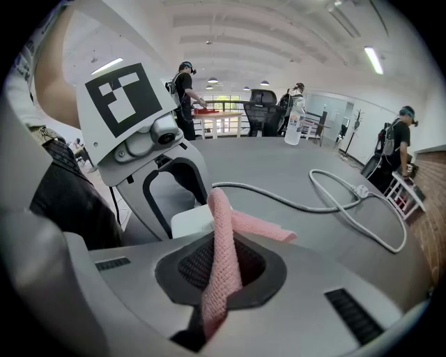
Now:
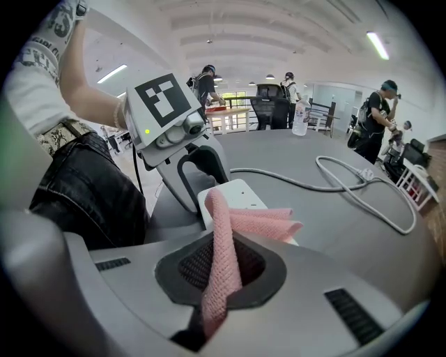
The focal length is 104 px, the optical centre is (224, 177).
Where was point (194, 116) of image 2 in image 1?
[165, 120]
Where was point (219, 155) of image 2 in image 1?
[199, 169]
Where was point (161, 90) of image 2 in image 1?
[120, 86]
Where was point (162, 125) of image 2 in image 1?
[116, 134]
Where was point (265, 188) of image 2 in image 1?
[254, 209]
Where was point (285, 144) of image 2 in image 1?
[277, 154]
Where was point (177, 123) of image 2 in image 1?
[141, 130]
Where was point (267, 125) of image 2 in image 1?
[259, 131]
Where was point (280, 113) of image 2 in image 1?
[272, 119]
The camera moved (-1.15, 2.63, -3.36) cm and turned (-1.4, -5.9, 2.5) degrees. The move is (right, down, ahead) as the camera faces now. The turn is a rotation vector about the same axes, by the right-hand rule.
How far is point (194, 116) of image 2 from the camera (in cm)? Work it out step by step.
In image 1: (165, 120)
Lens distortion: too large to triangulate
Estimated depth ≈ 12.8 cm
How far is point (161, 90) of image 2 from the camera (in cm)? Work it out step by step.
In image 1: (120, 86)
Lens distortion: too large to triangulate
Estimated depth ≈ 8.8 cm
